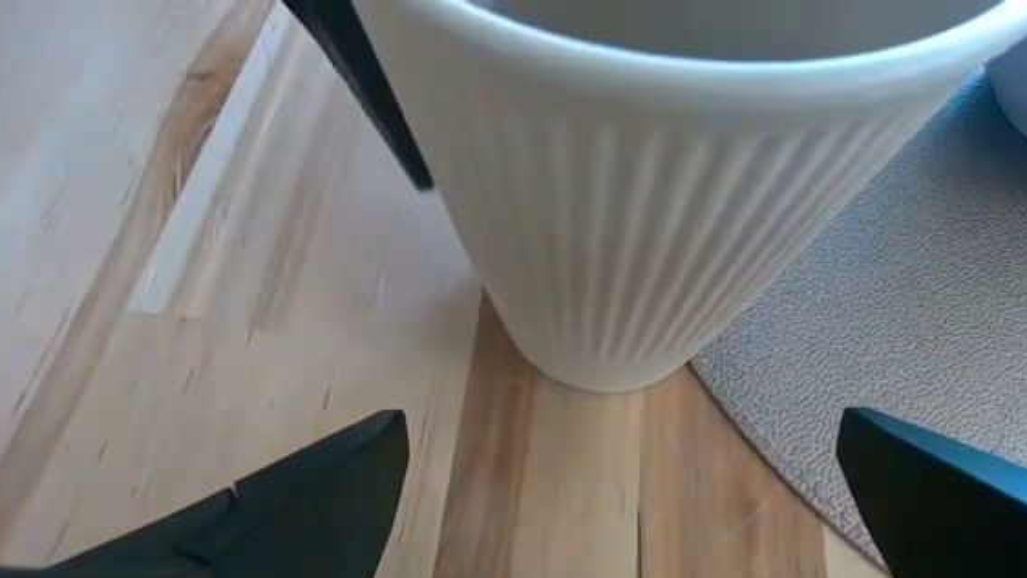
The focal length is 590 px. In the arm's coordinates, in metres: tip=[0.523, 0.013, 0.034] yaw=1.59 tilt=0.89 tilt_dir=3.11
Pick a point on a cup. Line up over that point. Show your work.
Cup: pixel (686, 174)
Going straight down, the gripper lands at: (635, 430)
Gap right in the picture ≈ -0.003 m
Gap up in the picture ≈ 0.004 m
Picture right, in the arm's axes = (cos(yaw), sin(yaw)) = (cos(1.59), sin(1.59)) = (-0.019, 1.000)
Picture up, in the arm's axes = (-sin(yaw), cos(yaw)) = (-1.000, -0.019)
Move = gap right × picture right + gap up × picture up = -0.003 × (-0.019, 1.000) + 0.004 × (-1.000, -0.019) = (-0.004, -0.003) m
Goal = tip + move = (0.523, 0.013) + (-0.004, -0.003) = (0.519, 0.010) m
Length of the move = √((-0.004)² + (-0.003)²) = 0.005 m
Already lined up (within 0.02 m)? 0.005 < 0.02, so yes
